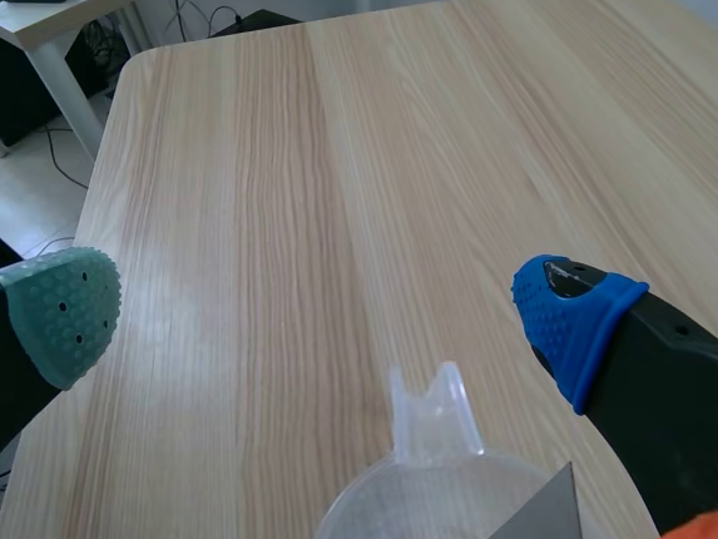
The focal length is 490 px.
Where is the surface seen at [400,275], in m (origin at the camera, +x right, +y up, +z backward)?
(0.028, -0.004, -0.332)

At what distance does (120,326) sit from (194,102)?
0.269m

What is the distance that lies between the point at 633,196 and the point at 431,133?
17.0 cm

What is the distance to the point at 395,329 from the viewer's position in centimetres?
30.6

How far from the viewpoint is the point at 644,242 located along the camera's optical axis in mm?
329

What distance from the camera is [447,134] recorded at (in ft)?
1.395

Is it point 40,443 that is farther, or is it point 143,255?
point 143,255

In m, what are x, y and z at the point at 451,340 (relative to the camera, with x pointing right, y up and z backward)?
(0.056, -0.043, -0.297)

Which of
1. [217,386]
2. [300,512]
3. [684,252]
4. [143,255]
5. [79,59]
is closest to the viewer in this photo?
[300,512]

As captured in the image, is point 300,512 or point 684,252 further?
point 684,252

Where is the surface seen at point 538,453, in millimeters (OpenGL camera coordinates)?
(92, -94, -250)

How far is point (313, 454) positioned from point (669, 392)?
215mm

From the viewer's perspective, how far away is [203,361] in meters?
0.304

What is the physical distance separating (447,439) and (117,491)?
0.614 ft

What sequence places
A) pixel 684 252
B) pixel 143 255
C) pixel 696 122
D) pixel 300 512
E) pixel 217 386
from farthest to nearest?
pixel 696 122 → pixel 143 255 → pixel 684 252 → pixel 217 386 → pixel 300 512

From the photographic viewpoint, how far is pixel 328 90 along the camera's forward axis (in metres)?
0.488

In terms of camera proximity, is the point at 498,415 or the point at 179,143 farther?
the point at 179,143

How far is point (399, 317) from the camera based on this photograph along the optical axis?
0.311 meters

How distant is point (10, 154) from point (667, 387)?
215.3 cm

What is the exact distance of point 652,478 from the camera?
81 mm

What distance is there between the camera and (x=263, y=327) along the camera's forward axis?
0.315 m

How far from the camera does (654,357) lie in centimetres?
7.7

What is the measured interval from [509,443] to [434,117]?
0.975 ft
